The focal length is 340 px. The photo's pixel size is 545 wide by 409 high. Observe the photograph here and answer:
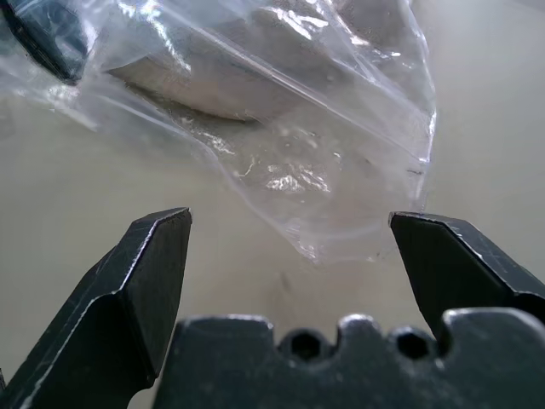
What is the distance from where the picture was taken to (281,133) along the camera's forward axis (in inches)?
7.89

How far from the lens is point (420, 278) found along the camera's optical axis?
8.7cm

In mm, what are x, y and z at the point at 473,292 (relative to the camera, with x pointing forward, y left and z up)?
(66, -41, -18)

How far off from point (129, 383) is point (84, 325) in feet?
0.057

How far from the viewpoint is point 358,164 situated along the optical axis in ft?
0.603

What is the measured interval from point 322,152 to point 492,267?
0.444 ft

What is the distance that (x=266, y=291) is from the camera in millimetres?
138

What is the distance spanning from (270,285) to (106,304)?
8.9 centimetres

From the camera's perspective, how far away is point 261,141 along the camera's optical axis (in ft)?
0.652

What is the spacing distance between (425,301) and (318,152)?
12.0 centimetres

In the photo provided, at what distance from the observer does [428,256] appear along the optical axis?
3.23 inches

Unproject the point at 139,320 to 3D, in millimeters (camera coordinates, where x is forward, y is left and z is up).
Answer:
(62, 24, -22)

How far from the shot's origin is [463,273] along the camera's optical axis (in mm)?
69

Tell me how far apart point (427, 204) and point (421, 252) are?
83 millimetres

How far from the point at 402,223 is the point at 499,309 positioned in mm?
43

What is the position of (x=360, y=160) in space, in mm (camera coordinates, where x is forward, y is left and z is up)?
(185, -51, 24)

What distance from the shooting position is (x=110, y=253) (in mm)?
71

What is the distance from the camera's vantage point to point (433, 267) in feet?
0.260
